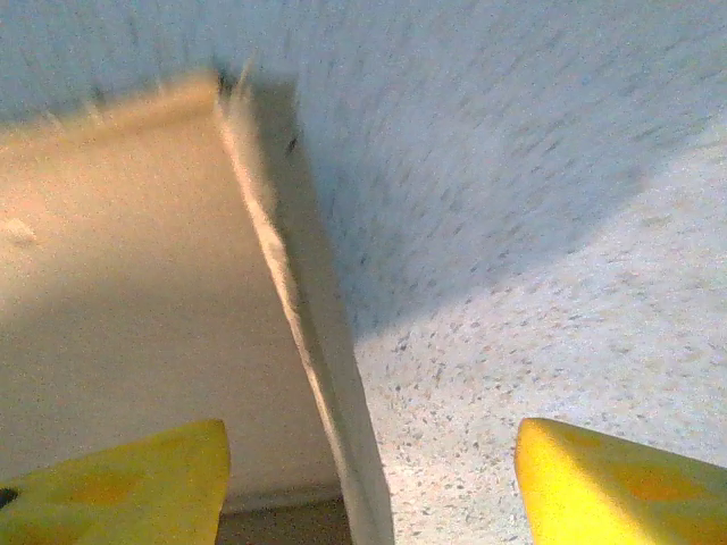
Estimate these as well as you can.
What's the depth of the surface at 688,177 in this frame? In cm, please. Leave out the unit. -> 20.6
Depth of the surface at 304,488 from the viewer? In cm, please. Leave out the unit. -> 19.9
Estimate how far from the lens the surface at 461,176 is. In cm, please. Leave out the unit. -> 19.7
Which object, the surface at 667,267 or the surface at 562,494, has more distance to the camera? -> surface at 667,267
